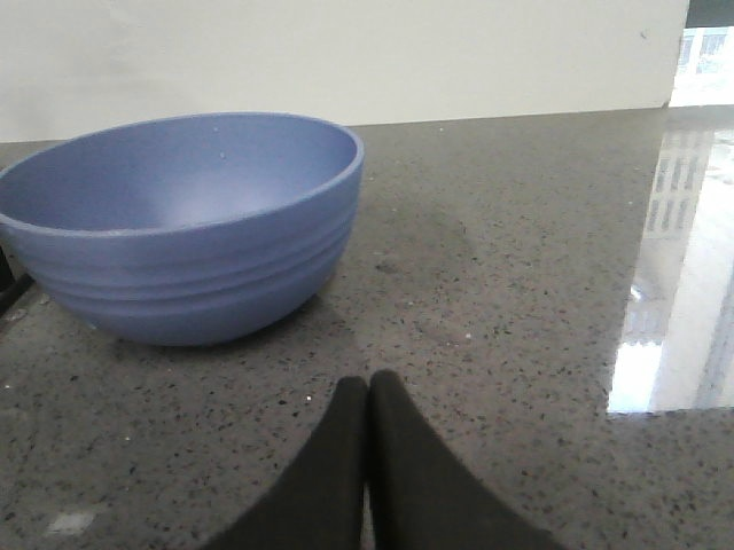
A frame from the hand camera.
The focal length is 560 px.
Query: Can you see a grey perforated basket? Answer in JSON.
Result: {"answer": false}
Query: Distance from the spot at (381, 179) to the spot at (559, 385), in millimetres? Answer in JSON.
Result: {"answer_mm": 239}
Query: Tell me the distance from the camera to the spot at (101, 69). Give it in millimetres. Answer in JSON.
Result: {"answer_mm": 523}
Query: Point to a grey speckled counter. Answer in JSON.
Result: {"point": [505, 288]}
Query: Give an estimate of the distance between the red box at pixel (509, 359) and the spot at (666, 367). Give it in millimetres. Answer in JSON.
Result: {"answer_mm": null}
